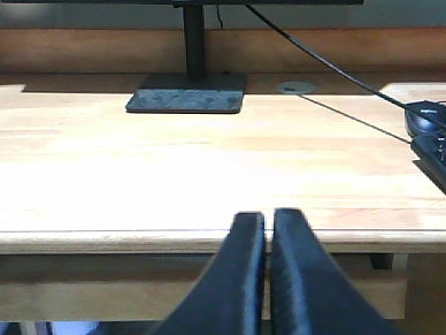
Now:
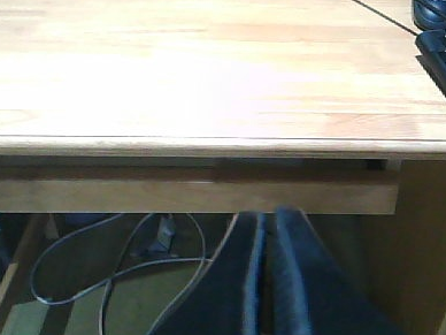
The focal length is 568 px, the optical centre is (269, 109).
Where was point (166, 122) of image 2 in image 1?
[171, 218]
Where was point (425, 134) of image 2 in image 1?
[427, 224]
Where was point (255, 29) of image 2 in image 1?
[258, 141]
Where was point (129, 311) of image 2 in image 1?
out of view
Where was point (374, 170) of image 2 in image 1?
[380, 270]
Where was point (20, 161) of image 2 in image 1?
[24, 264]
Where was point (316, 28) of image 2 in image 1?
[316, 139]
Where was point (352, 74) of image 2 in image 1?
[352, 176]
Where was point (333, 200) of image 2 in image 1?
hidden
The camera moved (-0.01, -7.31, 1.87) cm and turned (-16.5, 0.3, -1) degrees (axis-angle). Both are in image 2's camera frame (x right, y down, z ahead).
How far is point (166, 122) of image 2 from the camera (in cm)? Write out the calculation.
In image 1: (171, 218)
Lens distortion: small
With the camera's turn undone = (171, 218) rotated by (16.5, -0.3, 1) degrees = (169, 51)
Disparity in y = 51 - 122 = -71 px
Pixels from centre = 51 - 109 = -58 px
Depth = (focal length * move down - pixels from centre * move ahead) / disparity = (568 * (-7.31) - (-58) * 1.87) / (-71) = (-4152.08 - (-108.46)) / (-71) = -4043.62 / (-71) = 57.0 cm
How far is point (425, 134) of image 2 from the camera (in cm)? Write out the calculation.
In image 1: (427, 224)
Lens distortion: small
With the camera's turn undone = (427, 224) rotated by (16.5, -0.3, 1) degrees = (421, 61)
Disparity in y = 61 - 134 = -73 px
Pixels from centre = 61 - 109 = -48 px
Depth = (focal length * move down - pixels from centre * move ahead) / disparity = (568 * (-7.31) - (-48) * 1.87) / (-73) = (-4152.08 - (-89.76)) / (-73) = -4062.32 / (-73) = 55.6 cm
